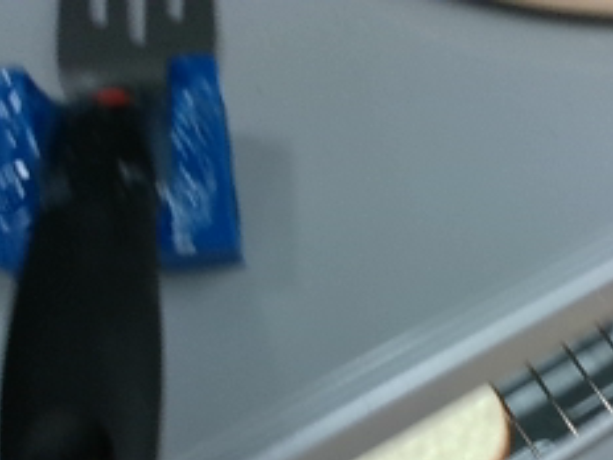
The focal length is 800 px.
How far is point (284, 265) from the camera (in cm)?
20.4
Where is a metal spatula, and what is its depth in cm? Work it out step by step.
Location: (80, 379)
Edges: (26, 265), (156, 283)
Apparent span = sqrt((156 - 26)^2 + (283 - 265)^2) = 131 px
True span ≈ 2.2 cm
Distance from the camera = focal length * true span / apparent span = 800 * 2.2 / 131 = 13.4 cm
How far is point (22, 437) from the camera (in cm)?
12.5
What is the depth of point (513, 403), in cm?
36.5
